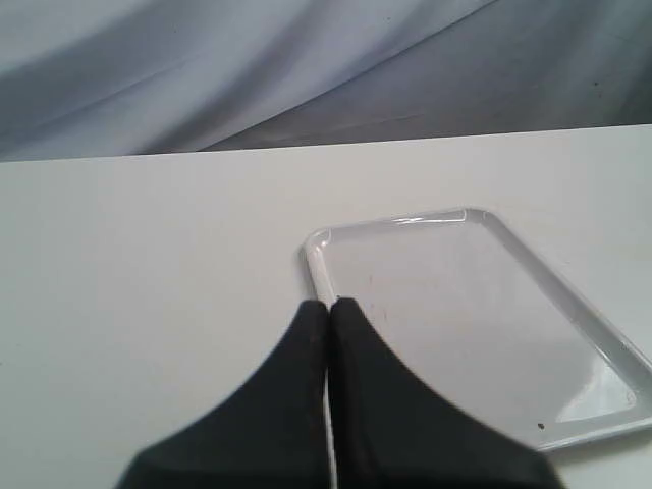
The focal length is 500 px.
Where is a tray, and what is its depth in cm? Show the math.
Location: (494, 331)
Edges: (364, 223), (627, 431)
Span in pixels = sqrt((627 - 364)**2 + (431 - 223)**2) = 335 px
Physical span ~ 26.3 cm
Depth = focal length * physical span / span in pixels = 500 * 26.3 / 335 = 39.3 cm
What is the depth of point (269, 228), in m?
0.496
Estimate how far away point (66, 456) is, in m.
0.298
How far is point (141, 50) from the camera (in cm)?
70.6
